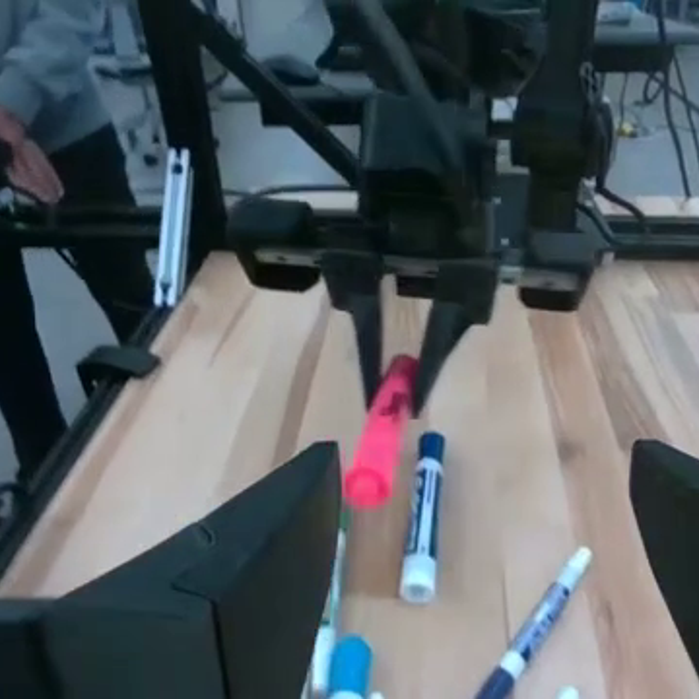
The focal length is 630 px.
Prompt: With col = 1 - int(2 * x / width), which index would the blue marker at (532,633) get, column 0 or column 1?
Response: Column 0.

Prompt: In standard image coordinates, is the x value of the blue marker at (532,633) less than half the image width?
Response: No.

